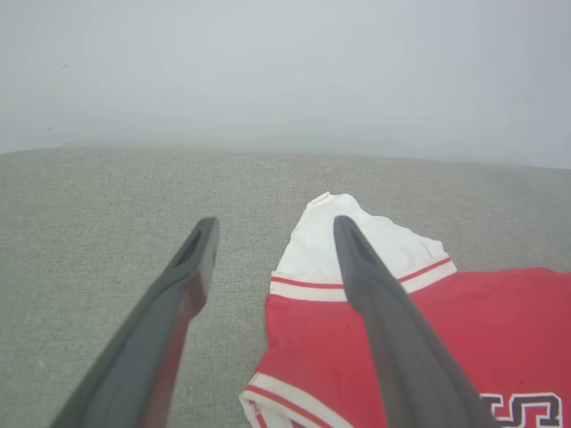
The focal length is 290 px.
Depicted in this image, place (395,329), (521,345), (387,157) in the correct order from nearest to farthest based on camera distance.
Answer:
(395,329) < (521,345) < (387,157)

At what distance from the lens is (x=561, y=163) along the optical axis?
2.305ft

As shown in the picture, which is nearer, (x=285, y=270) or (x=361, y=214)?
(x=285, y=270)

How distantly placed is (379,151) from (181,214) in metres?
0.462

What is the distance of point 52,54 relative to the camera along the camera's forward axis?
427 millimetres

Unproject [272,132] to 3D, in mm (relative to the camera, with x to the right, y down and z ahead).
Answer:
(-25, -157, 560)

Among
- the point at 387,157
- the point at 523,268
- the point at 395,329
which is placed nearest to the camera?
the point at 395,329

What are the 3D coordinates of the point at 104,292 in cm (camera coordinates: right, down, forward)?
(-14.1, 6.1, 23.0)

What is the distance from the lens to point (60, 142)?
1.744 feet

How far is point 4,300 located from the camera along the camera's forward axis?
0.217m

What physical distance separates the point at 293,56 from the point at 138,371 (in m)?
0.498

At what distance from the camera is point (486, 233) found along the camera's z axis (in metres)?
0.334

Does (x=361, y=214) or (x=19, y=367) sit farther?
(x=361, y=214)

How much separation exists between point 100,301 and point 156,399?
0.665ft

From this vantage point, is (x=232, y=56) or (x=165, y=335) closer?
(x=165, y=335)

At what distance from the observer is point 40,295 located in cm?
22.2

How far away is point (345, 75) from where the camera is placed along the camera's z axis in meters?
0.496

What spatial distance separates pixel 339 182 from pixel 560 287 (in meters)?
0.254

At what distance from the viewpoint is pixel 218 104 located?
20.04 inches

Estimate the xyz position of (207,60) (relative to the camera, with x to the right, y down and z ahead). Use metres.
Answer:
(-0.123, -0.244, 0.456)

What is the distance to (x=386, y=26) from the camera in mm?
447

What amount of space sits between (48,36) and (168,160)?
0.274m

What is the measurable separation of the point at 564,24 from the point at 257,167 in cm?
59.2
